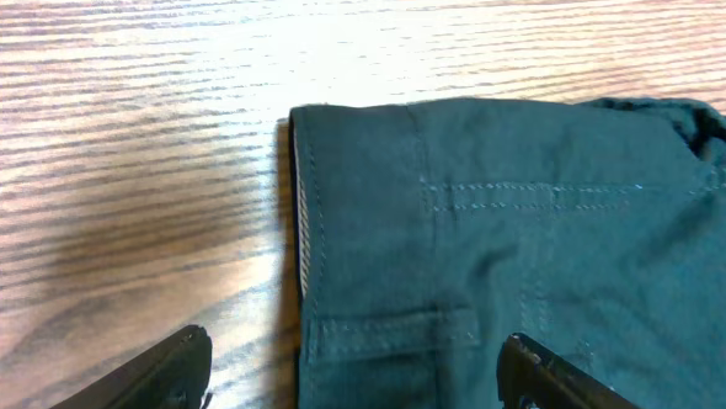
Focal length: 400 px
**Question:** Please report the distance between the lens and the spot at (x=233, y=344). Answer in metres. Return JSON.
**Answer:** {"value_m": 0.139}

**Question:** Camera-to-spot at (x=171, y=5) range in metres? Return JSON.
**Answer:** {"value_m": 0.132}

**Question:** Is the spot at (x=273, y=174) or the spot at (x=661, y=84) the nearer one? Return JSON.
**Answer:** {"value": "spot at (x=273, y=174)"}

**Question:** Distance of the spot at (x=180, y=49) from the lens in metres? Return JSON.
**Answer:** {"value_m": 0.133}

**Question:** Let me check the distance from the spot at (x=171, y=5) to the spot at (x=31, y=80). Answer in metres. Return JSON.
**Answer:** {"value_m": 0.049}

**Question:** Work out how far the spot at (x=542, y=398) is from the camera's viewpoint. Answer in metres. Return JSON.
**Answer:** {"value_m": 0.076}

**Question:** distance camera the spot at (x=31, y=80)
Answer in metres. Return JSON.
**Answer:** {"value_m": 0.121}

